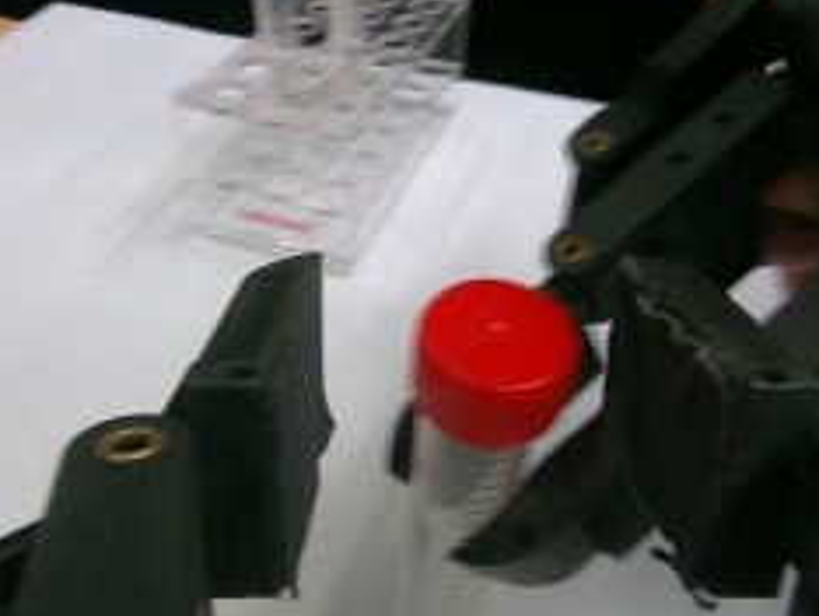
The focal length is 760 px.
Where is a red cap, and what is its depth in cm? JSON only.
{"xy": [498, 351], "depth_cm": 9.6}
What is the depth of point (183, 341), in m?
0.309
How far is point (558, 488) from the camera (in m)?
0.113
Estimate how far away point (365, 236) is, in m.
0.360
